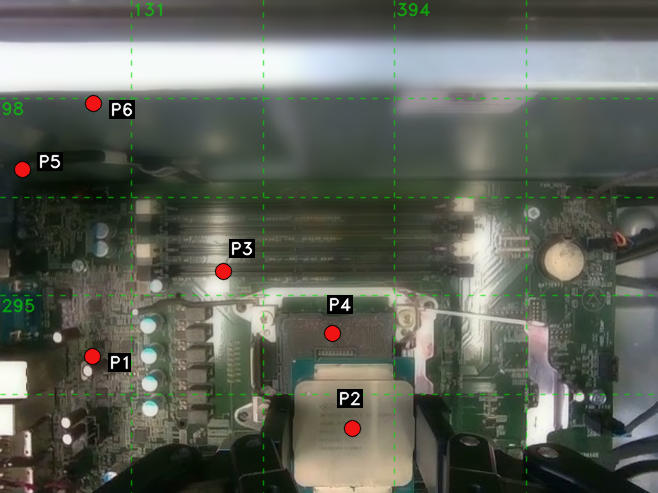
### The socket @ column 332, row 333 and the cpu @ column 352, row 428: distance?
I get 64 mm.

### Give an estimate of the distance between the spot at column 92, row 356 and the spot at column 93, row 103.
Estimated: 153 mm.

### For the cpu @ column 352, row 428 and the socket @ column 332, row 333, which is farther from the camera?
The socket, it's more distant.

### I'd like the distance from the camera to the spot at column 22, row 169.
155 mm or so.

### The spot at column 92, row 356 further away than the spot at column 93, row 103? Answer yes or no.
yes

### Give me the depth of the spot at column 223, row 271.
Somewhere near 208 mm.

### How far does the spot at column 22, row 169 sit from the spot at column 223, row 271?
It comes to 93 mm.

